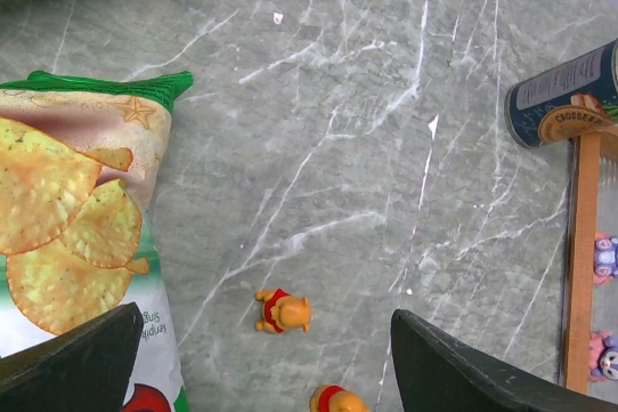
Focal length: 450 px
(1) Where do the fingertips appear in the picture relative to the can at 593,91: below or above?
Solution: Below
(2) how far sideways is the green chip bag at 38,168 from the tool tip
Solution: Left 10.7 centimetres
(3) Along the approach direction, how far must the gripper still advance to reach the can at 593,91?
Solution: Approx. 29.0 centimetres
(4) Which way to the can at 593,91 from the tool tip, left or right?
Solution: Right
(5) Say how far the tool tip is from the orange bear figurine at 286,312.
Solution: Approx. 15.5 centimetres
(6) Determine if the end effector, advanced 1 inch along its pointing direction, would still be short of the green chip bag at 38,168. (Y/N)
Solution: Y
